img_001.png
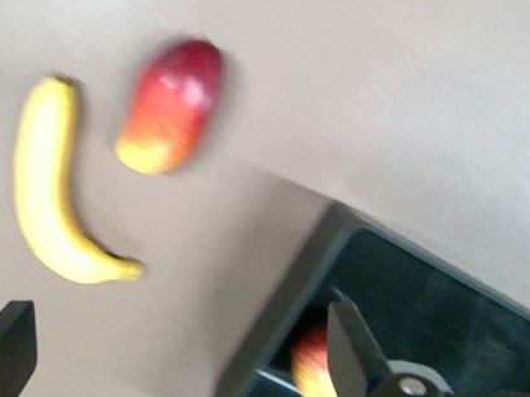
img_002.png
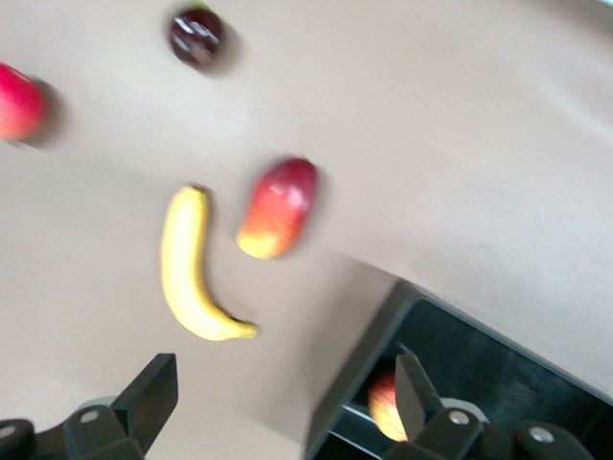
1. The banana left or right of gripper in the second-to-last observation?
left
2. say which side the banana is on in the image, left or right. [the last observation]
left
